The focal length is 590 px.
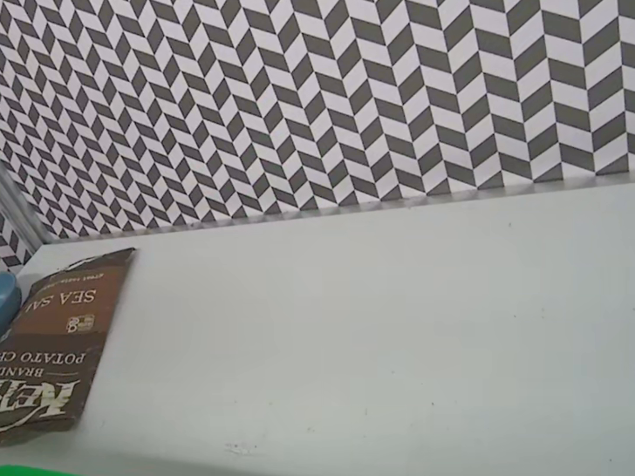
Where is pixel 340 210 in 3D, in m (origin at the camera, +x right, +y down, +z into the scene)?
(0.018, -0.029, 0.676)

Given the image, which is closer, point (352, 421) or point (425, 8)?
point (352, 421)

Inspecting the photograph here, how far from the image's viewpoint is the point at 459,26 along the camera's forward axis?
527mm

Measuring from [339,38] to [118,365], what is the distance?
0.365 meters

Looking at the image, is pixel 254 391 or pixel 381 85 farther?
pixel 381 85

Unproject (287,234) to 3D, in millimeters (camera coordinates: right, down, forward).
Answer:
(-38, -4, 651)

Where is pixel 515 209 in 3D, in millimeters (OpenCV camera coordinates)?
(161, -24, 572)

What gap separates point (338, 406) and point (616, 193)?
0.947 ft

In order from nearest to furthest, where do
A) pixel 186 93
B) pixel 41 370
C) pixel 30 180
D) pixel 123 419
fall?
pixel 123 419 < pixel 41 370 < pixel 186 93 < pixel 30 180

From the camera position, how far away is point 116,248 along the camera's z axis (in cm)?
74.9

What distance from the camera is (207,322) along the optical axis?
581 millimetres

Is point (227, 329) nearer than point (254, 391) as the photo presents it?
No

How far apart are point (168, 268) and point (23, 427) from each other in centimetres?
23.5

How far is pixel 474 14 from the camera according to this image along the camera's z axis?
52.0 cm

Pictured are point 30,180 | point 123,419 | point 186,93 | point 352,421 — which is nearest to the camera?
point 352,421

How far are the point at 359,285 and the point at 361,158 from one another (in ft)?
0.446

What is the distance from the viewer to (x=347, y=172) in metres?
0.643

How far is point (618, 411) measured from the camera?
0.414 meters

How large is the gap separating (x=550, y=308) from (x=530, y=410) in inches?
3.49

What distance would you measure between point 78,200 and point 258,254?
0.325 m

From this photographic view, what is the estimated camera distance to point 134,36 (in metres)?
0.603

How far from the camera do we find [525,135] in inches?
22.60

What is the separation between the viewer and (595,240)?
52.9 centimetres
